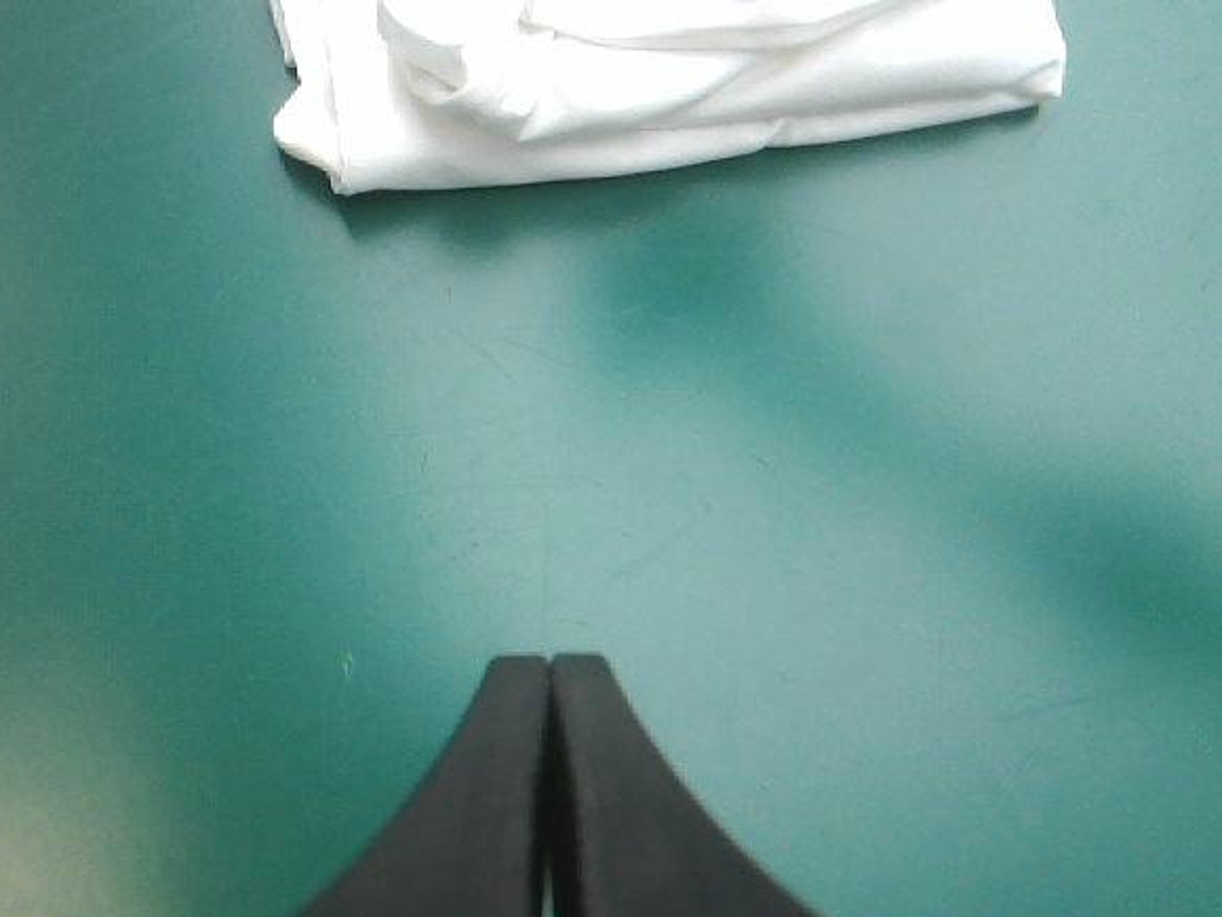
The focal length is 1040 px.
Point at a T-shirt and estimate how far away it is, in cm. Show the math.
Location: (679, 87)
Endpoints: (289, 98), (1058, 98)
Apparent size = 1058 - 289 = 769 px
Physical size ≈ 27.9 cm
Depth = focal length × physical size / apparent size = 1040 × 27.9 / 769 = 37.7 cm
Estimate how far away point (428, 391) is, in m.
0.345
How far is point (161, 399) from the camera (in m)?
0.338
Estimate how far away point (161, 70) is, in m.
0.367
